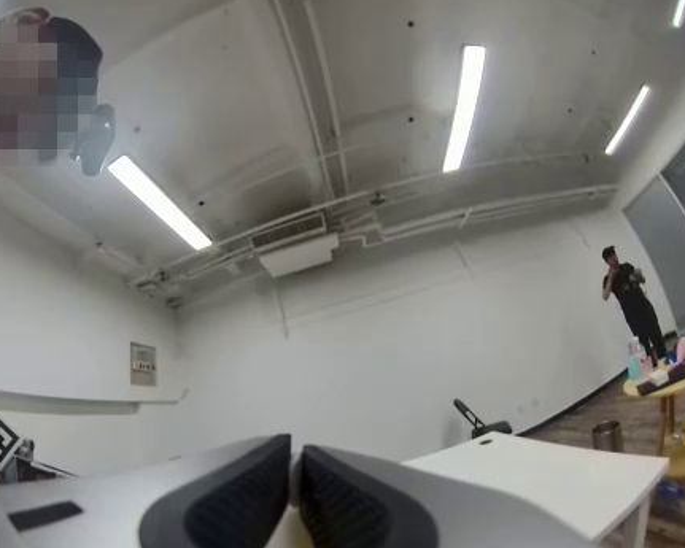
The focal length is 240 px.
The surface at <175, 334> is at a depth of 3.185 meters.
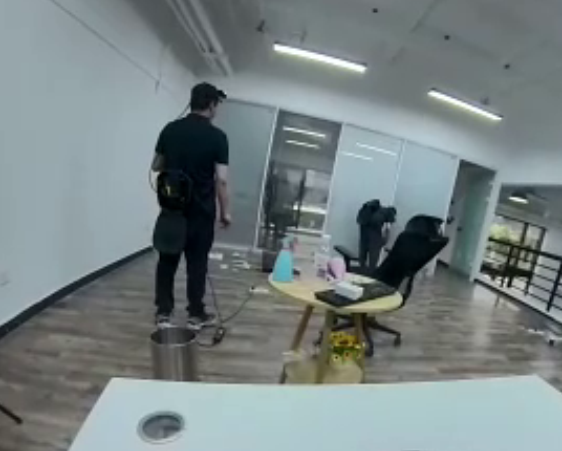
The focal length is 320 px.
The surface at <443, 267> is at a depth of 5.626 meters.
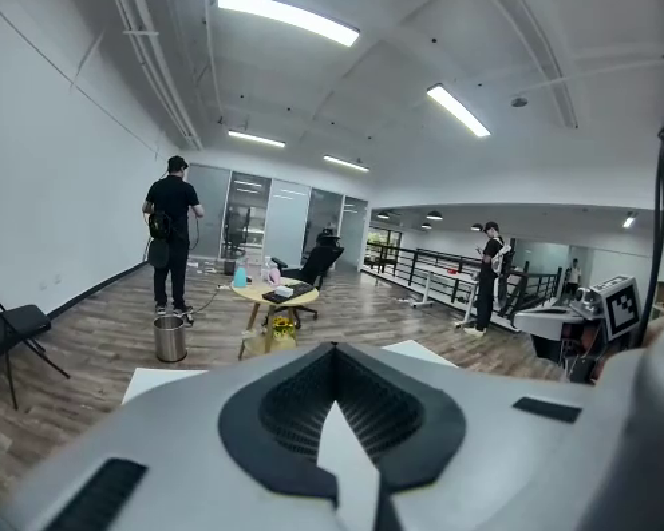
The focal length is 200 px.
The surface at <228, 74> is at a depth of 2.502 meters.
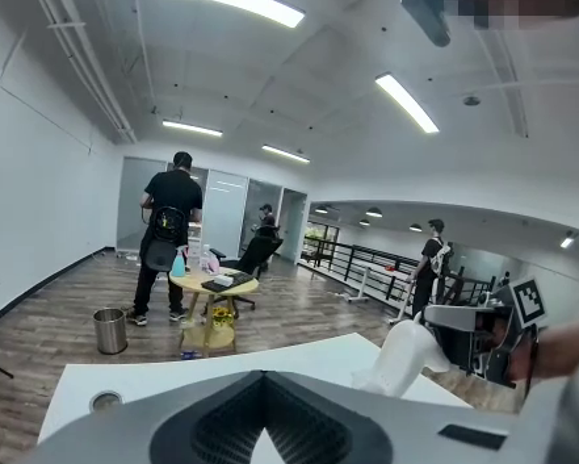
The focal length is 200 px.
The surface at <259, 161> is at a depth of 5.605 meters.
